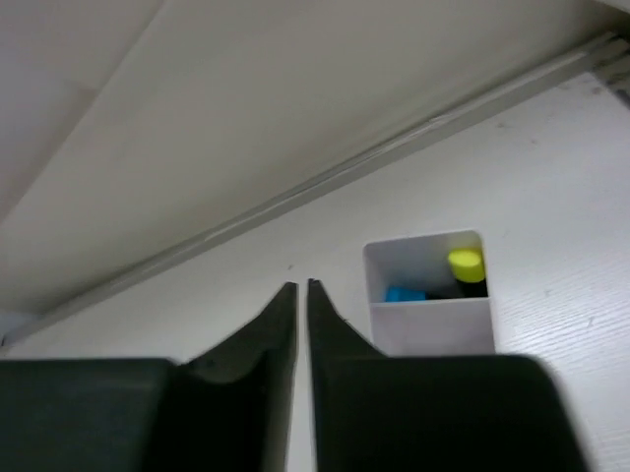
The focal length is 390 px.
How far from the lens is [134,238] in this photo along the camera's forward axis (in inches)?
24.05

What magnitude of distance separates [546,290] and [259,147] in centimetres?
36.8

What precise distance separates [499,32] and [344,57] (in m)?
0.187

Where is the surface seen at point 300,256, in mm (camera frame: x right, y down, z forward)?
(-21, 23, 518)

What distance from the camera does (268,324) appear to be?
0.325 feet

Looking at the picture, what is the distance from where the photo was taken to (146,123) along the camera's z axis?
437 millimetres

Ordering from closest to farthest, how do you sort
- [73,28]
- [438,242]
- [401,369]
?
1. [401,369]
2. [438,242]
3. [73,28]

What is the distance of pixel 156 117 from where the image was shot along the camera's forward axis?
1.423 ft

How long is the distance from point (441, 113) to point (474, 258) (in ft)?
0.987

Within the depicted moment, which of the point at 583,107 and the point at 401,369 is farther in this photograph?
the point at 583,107

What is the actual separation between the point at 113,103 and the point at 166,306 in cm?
30.4

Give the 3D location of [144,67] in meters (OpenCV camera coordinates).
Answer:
(-0.171, -0.170, 0.382)

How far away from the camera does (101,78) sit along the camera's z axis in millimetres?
383

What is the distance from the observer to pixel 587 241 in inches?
14.70

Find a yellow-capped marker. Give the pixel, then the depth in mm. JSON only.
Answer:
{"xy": [466, 264], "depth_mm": 300}

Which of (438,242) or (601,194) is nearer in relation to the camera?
(438,242)

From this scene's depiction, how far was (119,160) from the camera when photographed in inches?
18.64

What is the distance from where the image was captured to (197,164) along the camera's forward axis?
1.670ft
